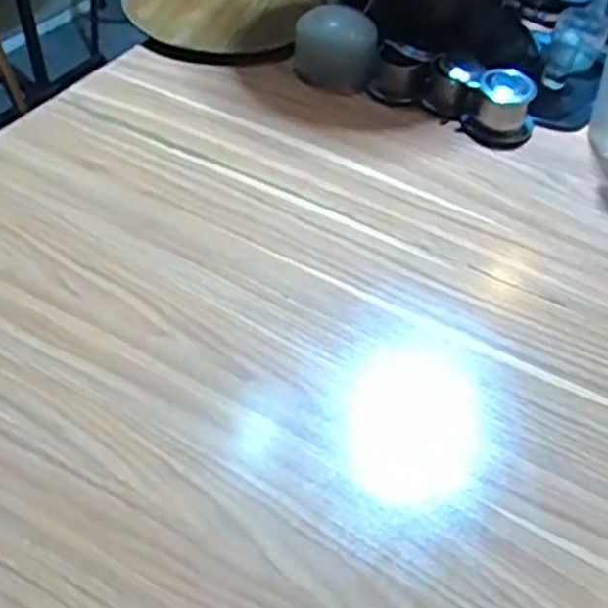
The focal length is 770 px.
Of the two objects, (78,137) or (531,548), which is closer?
(531,548)

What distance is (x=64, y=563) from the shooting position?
1.913 ft

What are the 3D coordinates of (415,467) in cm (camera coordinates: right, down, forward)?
(9.4, 13.8, 64.5)

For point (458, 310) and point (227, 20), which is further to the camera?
point (227, 20)

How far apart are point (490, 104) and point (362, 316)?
0.38 m

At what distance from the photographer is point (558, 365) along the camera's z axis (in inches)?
28.68

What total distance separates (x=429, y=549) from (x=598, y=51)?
80.5 cm

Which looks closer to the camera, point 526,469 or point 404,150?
point 526,469

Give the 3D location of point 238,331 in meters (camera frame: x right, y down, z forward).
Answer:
(-0.062, 0.026, 0.743)

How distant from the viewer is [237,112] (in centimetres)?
100.5

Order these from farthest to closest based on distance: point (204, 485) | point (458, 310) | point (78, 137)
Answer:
point (78, 137), point (458, 310), point (204, 485)

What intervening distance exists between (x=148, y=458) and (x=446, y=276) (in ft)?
1.17

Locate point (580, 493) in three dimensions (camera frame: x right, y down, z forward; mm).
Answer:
(231, 159, 632)

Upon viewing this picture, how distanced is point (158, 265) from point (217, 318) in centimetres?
9.8

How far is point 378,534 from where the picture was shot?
0.60 meters

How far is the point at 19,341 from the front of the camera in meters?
0.73

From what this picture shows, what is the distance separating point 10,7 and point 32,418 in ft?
7.27

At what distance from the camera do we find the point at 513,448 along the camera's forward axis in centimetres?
66.0

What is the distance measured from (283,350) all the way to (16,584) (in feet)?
0.96

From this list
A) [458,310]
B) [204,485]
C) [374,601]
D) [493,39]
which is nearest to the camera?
[374,601]

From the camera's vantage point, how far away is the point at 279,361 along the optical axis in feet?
2.36

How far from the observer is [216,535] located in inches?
23.63

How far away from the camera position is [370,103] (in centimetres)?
103.3
